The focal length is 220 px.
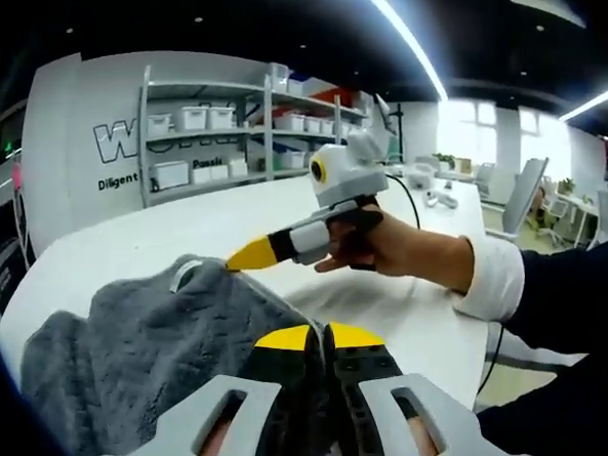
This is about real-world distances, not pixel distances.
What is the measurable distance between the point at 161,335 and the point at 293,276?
0.193 m

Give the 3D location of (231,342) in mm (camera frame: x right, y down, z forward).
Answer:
(-59, 90, 148)

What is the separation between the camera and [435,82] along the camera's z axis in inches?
117.96

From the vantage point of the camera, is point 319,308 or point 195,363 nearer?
point 195,363

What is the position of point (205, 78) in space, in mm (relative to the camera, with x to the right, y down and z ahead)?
(-1394, -2059, 2247)

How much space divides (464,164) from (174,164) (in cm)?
437.2

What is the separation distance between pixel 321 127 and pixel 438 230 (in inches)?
128.80

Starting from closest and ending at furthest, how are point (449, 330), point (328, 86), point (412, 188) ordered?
point (449, 330), point (412, 188), point (328, 86)

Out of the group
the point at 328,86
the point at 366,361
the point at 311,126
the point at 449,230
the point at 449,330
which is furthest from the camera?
the point at 328,86

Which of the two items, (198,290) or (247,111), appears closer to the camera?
(198,290)

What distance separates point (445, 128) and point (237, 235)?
18.587 ft

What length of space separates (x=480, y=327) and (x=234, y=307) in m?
0.251

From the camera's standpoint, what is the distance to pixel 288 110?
11.016ft

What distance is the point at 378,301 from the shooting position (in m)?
0.230

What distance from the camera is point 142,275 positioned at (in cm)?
28.6

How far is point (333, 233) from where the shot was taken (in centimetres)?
20.1

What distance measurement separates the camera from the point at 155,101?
72.39 inches

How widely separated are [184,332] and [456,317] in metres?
0.272

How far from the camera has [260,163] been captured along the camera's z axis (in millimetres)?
3233

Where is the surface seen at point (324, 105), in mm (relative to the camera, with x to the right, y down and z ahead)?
(317, -2042, 3182)

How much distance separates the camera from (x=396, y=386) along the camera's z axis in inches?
2.21

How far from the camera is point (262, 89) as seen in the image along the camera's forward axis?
2.265 m

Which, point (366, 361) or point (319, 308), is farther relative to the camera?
point (319, 308)
